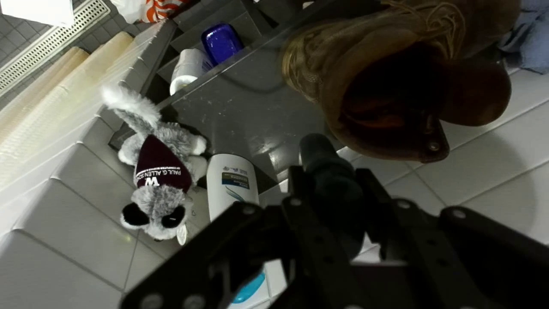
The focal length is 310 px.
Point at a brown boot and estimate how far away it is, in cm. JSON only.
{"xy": [344, 60], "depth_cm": 25.3}
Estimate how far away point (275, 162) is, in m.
0.494
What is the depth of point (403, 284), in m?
0.087
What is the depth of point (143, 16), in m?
1.104
